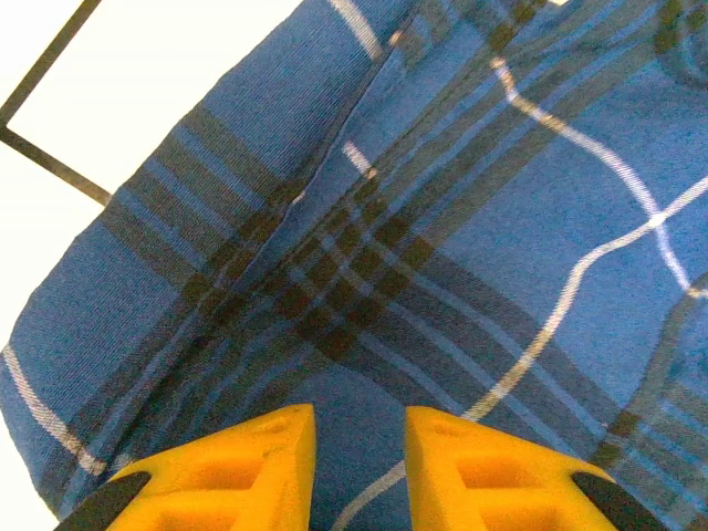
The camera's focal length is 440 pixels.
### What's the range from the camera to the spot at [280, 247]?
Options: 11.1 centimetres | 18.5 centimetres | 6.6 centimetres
11.1 centimetres

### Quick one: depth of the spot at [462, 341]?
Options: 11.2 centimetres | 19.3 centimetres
11.2 centimetres

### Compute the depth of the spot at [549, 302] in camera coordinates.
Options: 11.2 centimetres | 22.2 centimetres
11.2 centimetres

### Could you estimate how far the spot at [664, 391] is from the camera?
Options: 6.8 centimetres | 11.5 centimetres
11.5 centimetres

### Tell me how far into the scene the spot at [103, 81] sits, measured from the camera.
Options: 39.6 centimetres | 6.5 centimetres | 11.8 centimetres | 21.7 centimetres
11.8 centimetres

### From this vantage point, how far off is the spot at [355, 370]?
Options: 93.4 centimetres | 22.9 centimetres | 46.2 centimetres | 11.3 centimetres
11.3 centimetres

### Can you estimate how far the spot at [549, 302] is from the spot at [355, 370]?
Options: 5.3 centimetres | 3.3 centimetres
5.3 centimetres

